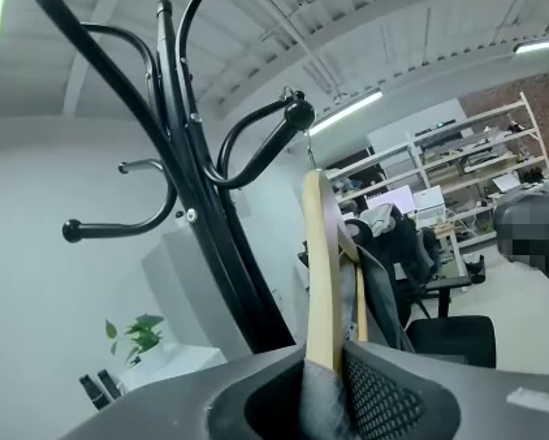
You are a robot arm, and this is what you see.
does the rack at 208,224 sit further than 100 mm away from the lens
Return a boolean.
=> True
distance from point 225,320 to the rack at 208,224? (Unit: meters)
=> 1.037 m
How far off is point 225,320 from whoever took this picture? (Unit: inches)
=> 40.4 in
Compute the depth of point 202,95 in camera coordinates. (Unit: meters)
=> 1.829 m
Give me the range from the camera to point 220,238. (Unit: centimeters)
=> 17.9 cm
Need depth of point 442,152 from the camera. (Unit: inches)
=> 80.1 in
